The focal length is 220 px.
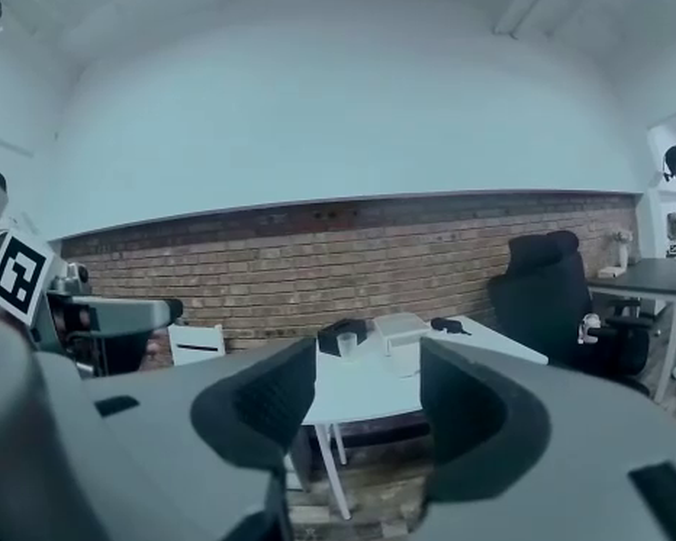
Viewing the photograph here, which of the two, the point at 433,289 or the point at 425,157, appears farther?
the point at 433,289

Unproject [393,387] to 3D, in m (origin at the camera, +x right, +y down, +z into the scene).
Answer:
(0.161, 0.363, 0.628)

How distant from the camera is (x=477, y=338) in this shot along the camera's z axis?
0.803 metres

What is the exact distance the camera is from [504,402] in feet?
0.181

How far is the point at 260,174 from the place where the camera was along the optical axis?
3.086 feet

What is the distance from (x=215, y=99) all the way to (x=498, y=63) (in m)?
1.812

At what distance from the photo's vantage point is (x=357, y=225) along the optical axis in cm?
109.0

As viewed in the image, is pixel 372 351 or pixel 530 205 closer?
pixel 372 351

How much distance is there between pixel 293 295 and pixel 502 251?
3.976ft

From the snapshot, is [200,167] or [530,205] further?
[530,205]

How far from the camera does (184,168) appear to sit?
94.0 cm

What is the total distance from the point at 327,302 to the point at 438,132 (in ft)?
3.448

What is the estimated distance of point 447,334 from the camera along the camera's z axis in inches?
36.30

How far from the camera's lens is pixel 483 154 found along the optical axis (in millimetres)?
898

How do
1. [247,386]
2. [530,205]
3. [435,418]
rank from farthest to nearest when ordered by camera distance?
[530,205], [435,418], [247,386]

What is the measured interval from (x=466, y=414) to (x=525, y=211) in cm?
154.9

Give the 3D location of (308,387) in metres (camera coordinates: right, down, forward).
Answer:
(-0.016, 0.062, 0.111)

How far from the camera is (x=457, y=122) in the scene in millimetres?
888

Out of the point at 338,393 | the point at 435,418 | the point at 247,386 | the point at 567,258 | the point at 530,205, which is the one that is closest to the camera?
the point at 247,386

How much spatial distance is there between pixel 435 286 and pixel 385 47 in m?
1.427

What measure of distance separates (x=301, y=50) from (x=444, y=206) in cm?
121.3

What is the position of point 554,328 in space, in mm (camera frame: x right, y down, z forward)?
(1058, 339, 786)

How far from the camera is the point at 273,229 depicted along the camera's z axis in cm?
110.7
